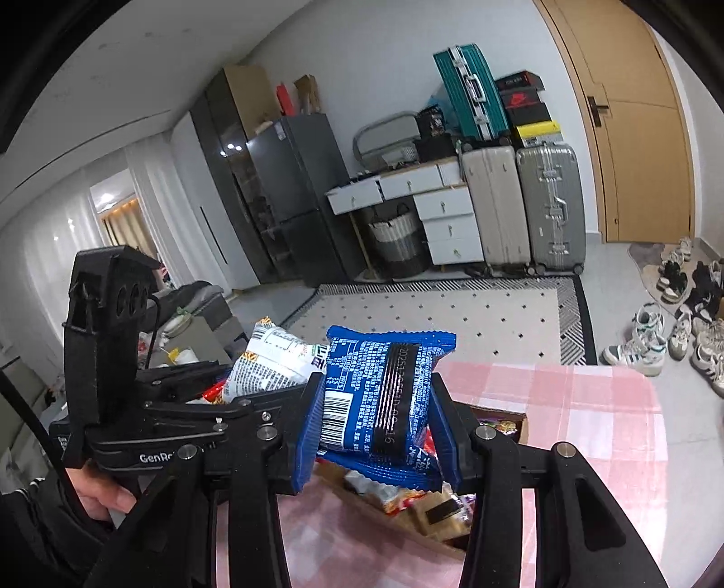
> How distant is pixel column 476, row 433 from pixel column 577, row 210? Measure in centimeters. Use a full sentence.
Between pixel column 577, row 210 and pixel column 476, row 433, the distance is 160.0 cm.
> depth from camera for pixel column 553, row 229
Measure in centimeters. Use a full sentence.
From the viewpoint of this photo, pixel column 553, row 229 is 125.7 cm away.
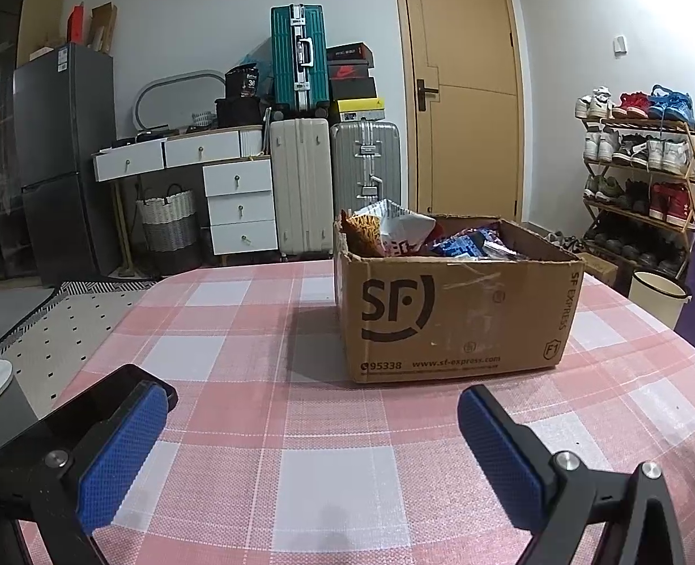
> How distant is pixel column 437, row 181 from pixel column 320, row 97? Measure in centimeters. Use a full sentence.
Between pixel column 320, row 97 and pixel column 437, row 181, the distance is 106.1 cm.
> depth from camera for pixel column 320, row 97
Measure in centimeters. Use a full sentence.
From the viewpoint of this photo, pixel column 320, row 97 is 160.0 cm away.
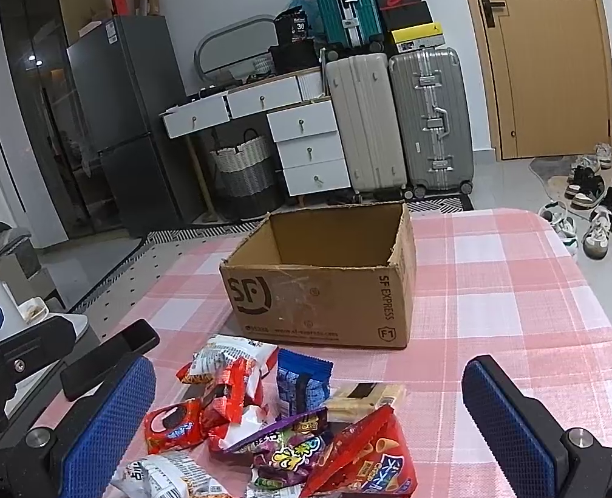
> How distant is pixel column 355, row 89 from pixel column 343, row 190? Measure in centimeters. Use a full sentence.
Between pixel column 343, row 190 and pixel column 355, row 89, the distance is 56.1 cm.
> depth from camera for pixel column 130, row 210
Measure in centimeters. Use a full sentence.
From the viewpoint of this photo, pixel column 130, row 210 is 236.7 cm away.
